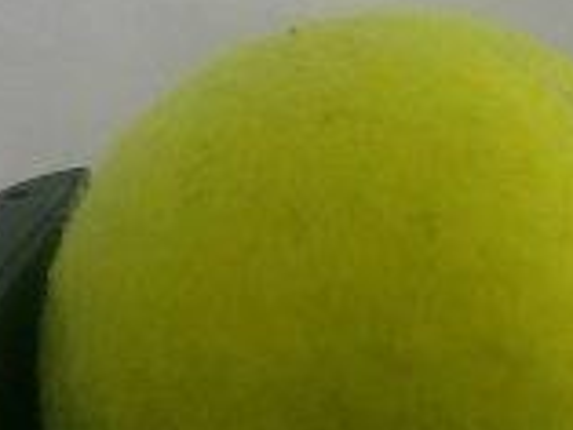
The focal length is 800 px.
Operator: Looking at this photo, what's the depth of the ball at (395, 348) in cm? No need to be exact.
Robot: around 6 centimetres
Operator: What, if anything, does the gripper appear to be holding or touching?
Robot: The gripper appears to be touching a fuzzy yellow-green tennis ball.
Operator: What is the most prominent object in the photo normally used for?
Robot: Playing tennis
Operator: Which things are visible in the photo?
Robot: Tennis ball, dark gripper jaw, plain pale grey background
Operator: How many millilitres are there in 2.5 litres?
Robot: 2500 millilitres
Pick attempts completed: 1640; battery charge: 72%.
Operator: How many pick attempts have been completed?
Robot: A total of 1640 pick attempts have been completed.
Operator: What's the distance from my viewpoint to the spot at (447, 202) in cm? No need to be exact.
Robot: around 6 centimetres
Operator: i need the depth for the spot at (545, 30)
Answer in cm. No need to be exact.
Robot: around 12 centimetres
Operator: If I drew a straight line from the spot at (447, 202) to the spot at (352, 304), how long would it be in cm? No need to be exact.
Robot: around 1 centimetre
